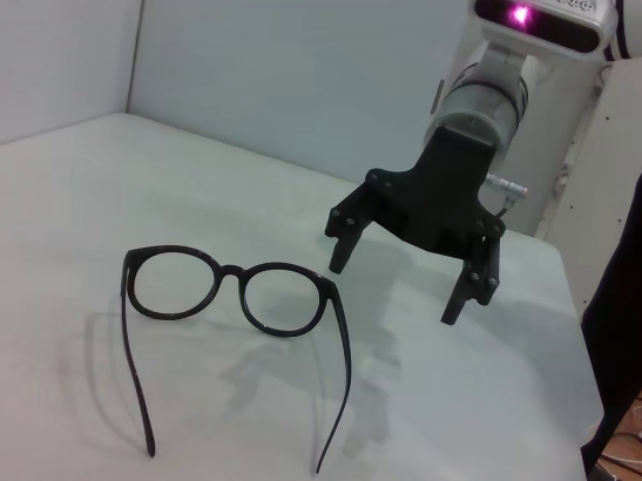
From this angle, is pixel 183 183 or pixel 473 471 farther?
pixel 183 183

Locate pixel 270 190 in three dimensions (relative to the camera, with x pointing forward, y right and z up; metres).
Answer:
(0.814, -0.058, 0.057)

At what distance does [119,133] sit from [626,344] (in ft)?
2.922

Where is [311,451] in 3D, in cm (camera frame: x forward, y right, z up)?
(40.6, -0.5, -11.9)

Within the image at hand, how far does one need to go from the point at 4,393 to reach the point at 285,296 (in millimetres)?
240

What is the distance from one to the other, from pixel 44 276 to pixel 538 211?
178.2 centimetres

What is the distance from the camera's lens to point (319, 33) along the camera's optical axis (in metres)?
0.870

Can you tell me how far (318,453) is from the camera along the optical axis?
405mm

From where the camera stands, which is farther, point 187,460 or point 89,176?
point 89,176

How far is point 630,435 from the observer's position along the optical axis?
183.0cm

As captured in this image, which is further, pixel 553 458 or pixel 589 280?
pixel 589 280

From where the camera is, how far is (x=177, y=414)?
0.405 m

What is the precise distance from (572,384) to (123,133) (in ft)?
1.925

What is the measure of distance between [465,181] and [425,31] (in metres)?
0.450

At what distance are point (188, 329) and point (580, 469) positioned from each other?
0.269m

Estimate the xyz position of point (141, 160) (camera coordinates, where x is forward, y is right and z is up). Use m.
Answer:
(0.794, -0.200, 0.090)

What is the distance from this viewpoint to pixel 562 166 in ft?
6.689

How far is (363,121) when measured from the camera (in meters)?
0.892

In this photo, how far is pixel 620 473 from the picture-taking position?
1670mm

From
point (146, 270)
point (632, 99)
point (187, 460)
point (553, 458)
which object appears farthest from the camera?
point (632, 99)

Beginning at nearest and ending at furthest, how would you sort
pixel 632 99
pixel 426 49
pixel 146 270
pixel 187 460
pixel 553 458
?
1. pixel 187 460
2. pixel 553 458
3. pixel 146 270
4. pixel 426 49
5. pixel 632 99

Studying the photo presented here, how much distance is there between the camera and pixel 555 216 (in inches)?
80.26

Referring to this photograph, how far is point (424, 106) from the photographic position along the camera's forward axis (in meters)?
0.872
